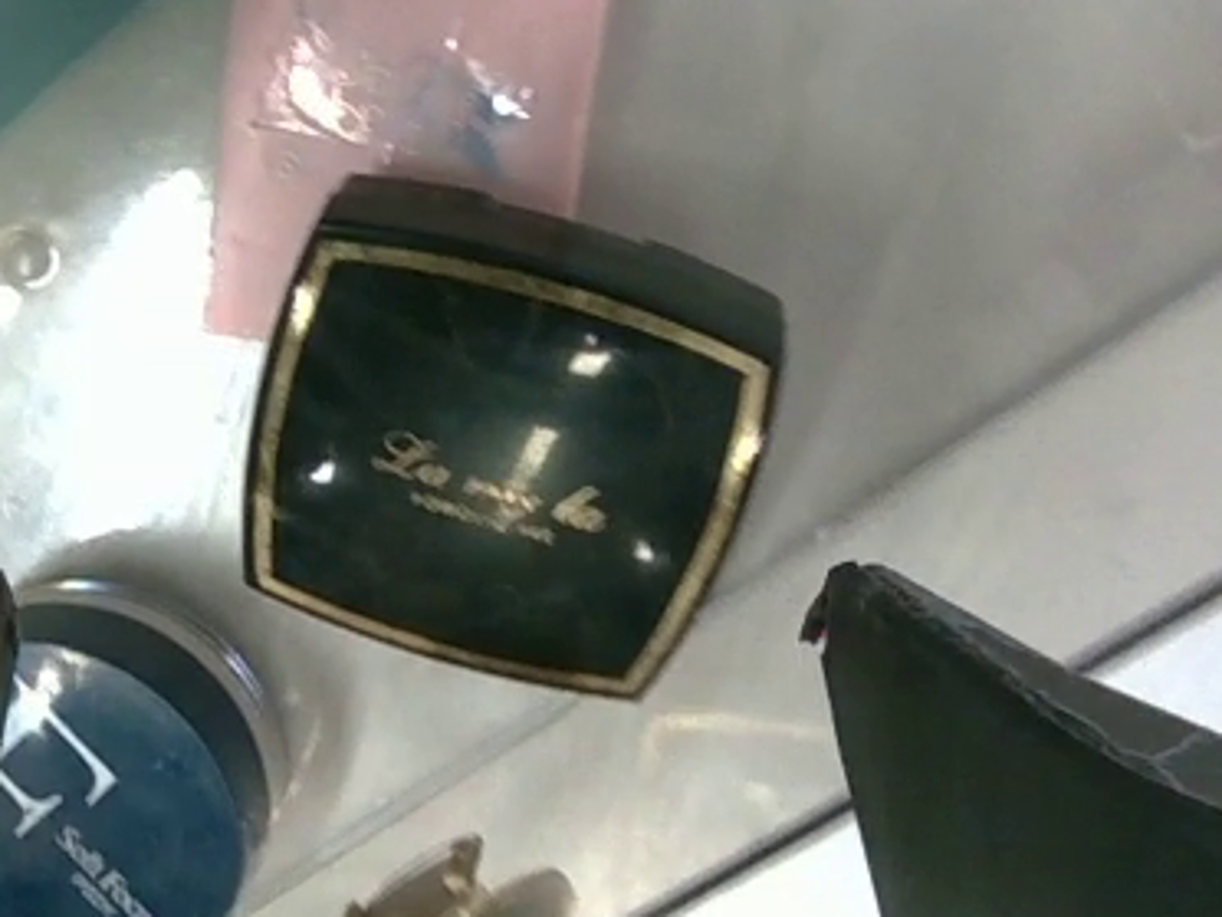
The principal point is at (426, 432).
Question: Identify the black square compact and give its position relative to the camera as x, y, z in millimetres, using the axes x right, y down, z forward.
Answer: (11, 0, 186)

Question: Give the 3D coordinates of the pink square relative to the camera origin, in millimetres, with the axis convention x right, y down, z forward.
Answer: (-1, -52, 195)

